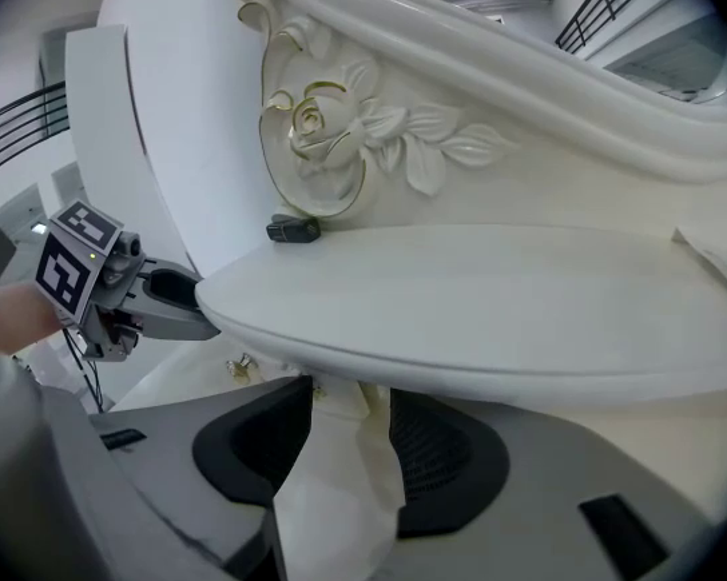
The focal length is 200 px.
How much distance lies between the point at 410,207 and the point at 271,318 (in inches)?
5.01

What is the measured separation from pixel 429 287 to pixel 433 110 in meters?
0.117

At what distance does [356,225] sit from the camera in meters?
0.180

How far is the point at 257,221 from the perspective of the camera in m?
0.305

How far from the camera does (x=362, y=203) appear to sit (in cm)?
16.1

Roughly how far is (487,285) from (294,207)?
187 millimetres

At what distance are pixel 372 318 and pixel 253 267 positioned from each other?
0.439 ft

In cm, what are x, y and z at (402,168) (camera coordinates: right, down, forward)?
(3.0, -8.9, 13.3)

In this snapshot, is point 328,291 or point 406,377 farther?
point 328,291

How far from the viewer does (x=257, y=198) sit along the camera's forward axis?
27.4 cm

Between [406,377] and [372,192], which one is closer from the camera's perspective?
[406,377]

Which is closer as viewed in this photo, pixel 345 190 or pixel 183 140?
pixel 345 190

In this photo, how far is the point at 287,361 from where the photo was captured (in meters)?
0.090

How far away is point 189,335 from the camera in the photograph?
15.6 centimetres

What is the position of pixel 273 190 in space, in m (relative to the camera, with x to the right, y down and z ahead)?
(-0.126, -0.141, 0.248)

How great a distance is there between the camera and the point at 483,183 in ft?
0.380

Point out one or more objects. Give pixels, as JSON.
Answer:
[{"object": "knob", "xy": [241, 367]}]

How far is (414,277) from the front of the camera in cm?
11.1
